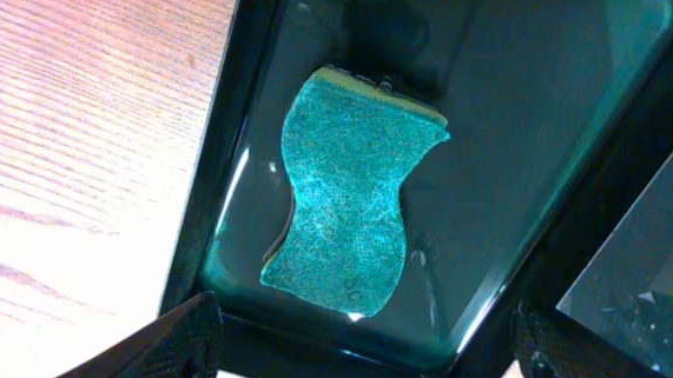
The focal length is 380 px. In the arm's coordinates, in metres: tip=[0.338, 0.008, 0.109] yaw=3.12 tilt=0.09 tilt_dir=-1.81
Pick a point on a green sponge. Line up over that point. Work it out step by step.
Green sponge: at (361, 132)
Where the gripper would land: (363, 199)
Error right in the picture ≈ -0.001 m
Error up in the picture ≈ 0.029 m
Picture right, in the arm's axes = (cos(yaw), sin(yaw)) = (cos(3.12), sin(3.12)) = (-1.000, 0.022)
Picture up, in the arm's axes = (-sin(yaw), cos(yaw)) = (-0.022, -1.000)
Move = error right × picture right + error up × picture up = -0.001 × (-1.000, 0.022) + 0.029 × (-0.022, -1.000) = (0.000, -0.029) m
Target = tip + move = (0.338, 0.008) + (0.000, -0.029) = (0.338, -0.021) m
Length of the move = √(0.000² + (-0.029)²) = 0.029 m
Lined up before moving (within 0.02 m)? 0.029 ≥ 0.02, so no
